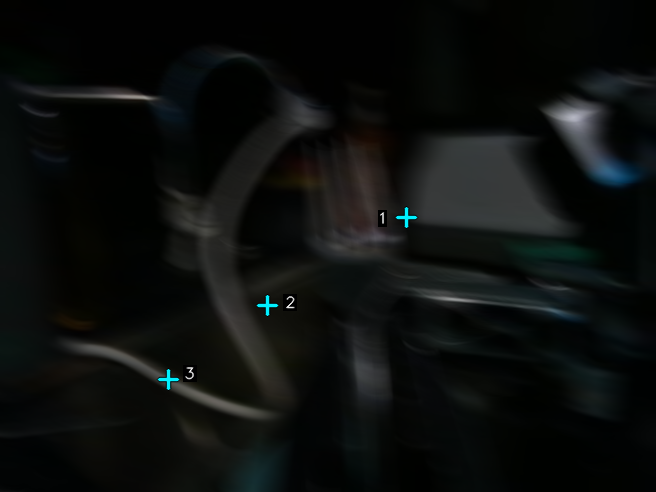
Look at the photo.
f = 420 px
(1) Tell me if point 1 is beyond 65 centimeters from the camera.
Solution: Yes
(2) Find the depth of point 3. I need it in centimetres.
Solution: 43.6 centimeters
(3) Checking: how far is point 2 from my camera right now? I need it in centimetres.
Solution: 57.2 centimeters
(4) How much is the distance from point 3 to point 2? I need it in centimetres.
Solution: 17.1 centimeters
